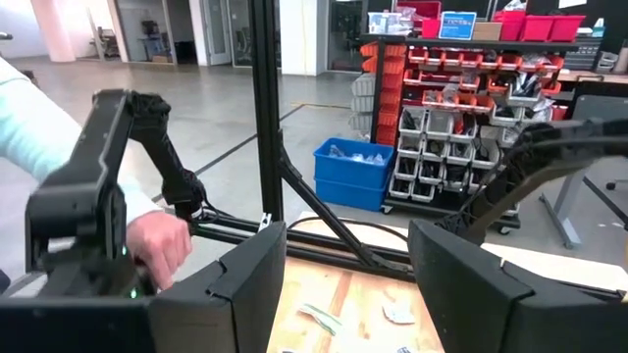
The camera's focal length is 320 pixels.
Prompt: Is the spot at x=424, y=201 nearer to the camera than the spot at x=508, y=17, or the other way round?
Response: the spot at x=508, y=17

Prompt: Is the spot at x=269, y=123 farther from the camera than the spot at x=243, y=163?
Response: no

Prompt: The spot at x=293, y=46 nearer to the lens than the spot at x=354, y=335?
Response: no

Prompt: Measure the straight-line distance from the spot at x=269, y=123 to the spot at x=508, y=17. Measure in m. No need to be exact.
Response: 1.8 meters

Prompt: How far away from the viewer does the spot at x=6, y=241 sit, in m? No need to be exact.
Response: 2.0 meters

